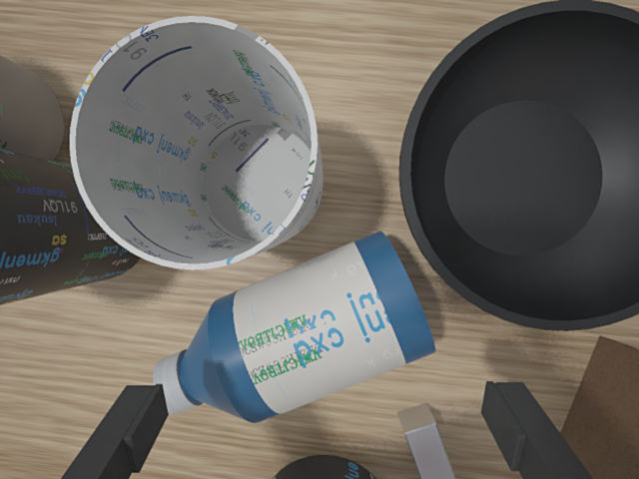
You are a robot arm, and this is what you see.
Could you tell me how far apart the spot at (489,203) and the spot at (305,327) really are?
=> roughly 13.0 cm
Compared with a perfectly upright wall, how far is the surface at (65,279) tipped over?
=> roughly 1°
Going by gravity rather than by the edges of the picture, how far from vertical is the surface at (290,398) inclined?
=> roughly 52°
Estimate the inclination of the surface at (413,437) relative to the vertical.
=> roughly 88°
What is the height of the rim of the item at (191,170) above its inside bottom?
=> roughly 10.7 cm
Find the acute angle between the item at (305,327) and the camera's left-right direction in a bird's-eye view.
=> roughly 23°
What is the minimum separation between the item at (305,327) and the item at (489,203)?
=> roughly 1.2 cm
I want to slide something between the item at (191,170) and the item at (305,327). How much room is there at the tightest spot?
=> roughly 1.4 cm
